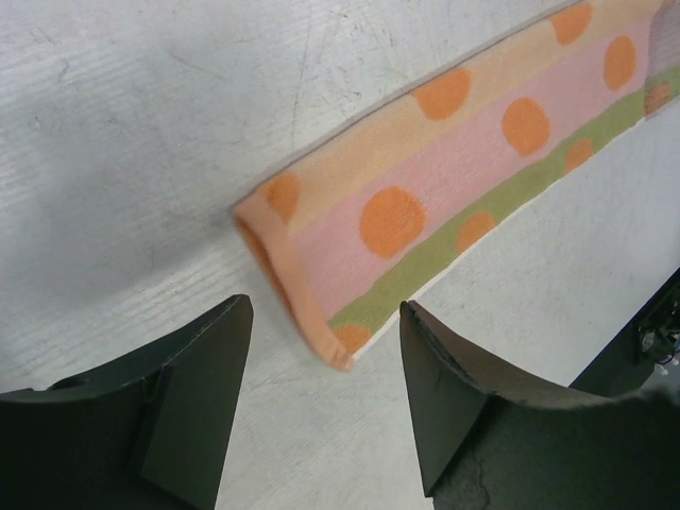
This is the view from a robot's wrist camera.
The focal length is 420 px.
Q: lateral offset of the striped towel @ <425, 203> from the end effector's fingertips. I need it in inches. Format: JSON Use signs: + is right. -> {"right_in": 2.4}
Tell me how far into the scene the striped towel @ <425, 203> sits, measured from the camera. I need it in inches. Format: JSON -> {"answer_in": 11.0}
